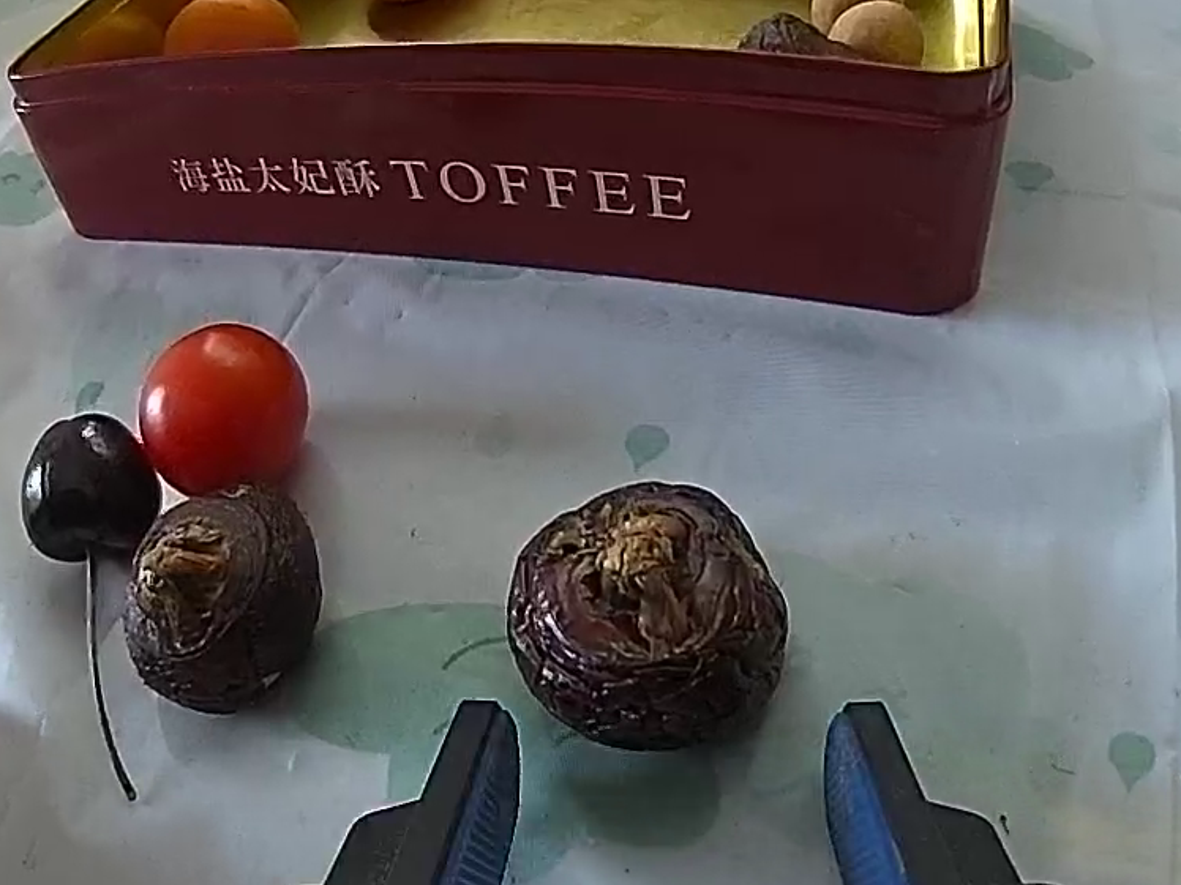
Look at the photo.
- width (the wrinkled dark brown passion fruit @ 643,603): 3cm
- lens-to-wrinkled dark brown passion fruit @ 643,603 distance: 12cm
